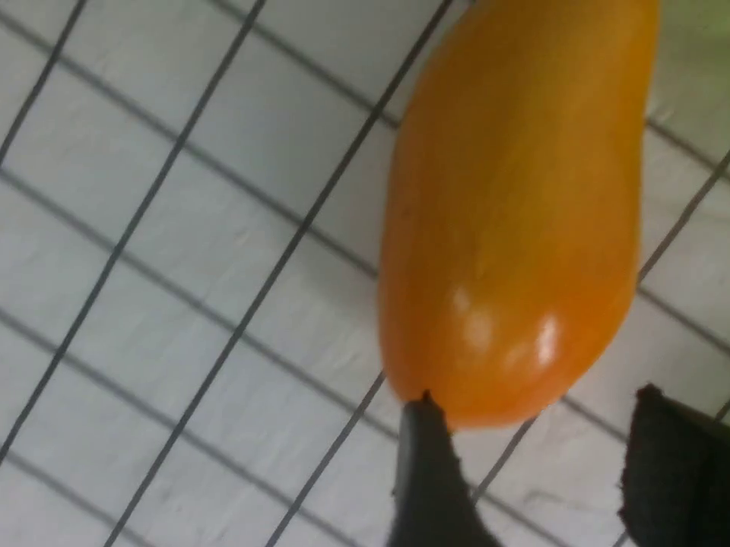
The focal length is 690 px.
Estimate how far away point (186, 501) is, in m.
0.24
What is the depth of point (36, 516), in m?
0.25
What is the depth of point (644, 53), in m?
0.17
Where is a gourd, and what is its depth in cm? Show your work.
Pixel: (507, 282)
Edges: (388, 200), (638, 221)
Size in pixels = sqrt((638 - 388)^2 + (221 - 200)^2) = 251 px
Actual size: about 6.4 cm
Depth = focal length * actual size / size in pixels = 690 * 6.4 / 251 = 17.6 cm
